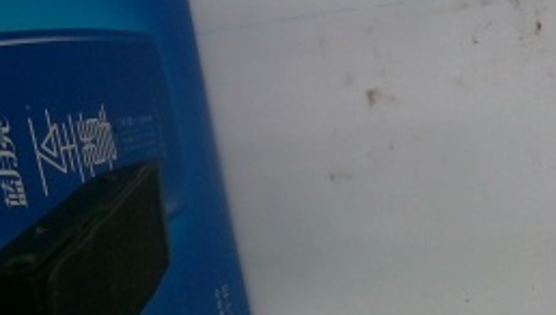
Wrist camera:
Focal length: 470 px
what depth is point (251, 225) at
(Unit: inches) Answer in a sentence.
The depth of point (251, 225) is 9 in.
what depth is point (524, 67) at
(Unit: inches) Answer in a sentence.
The depth of point (524, 67) is 8 in.
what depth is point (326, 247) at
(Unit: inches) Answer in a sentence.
The depth of point (326, 247) is 9 in.
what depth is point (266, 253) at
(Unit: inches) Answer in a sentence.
The depth of point (266, 253) is 9 in.
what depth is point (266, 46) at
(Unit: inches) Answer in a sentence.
The depth of point (266, 46) is 9 in.
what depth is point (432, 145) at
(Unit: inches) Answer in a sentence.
The depth of point (432, 145) is 8 in.
